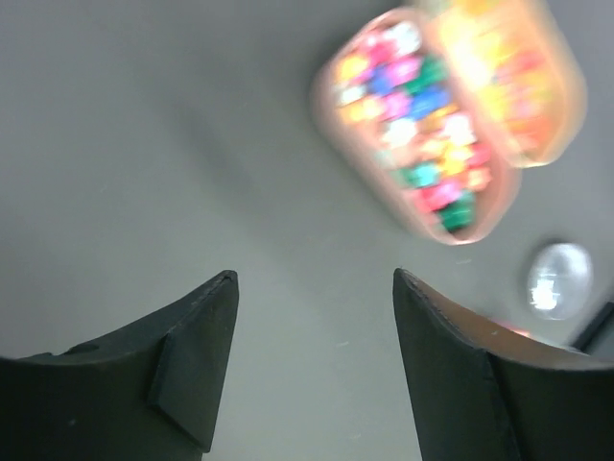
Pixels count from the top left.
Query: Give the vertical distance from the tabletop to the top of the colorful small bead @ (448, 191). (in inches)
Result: 0.9
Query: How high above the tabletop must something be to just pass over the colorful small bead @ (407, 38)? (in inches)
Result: 1.3
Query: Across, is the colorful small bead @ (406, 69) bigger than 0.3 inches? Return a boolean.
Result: True
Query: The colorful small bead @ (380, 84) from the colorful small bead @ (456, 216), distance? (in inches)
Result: 5.2
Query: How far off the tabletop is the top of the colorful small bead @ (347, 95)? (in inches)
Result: 0.8
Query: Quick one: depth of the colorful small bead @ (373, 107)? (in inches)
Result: 11.9
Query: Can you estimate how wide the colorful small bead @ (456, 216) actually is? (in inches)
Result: 0.9
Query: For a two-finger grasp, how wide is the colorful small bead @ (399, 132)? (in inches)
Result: 0.9
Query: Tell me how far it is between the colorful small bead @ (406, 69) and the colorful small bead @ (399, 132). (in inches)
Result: 1.9
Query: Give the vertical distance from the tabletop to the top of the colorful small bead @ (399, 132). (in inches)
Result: 0.6
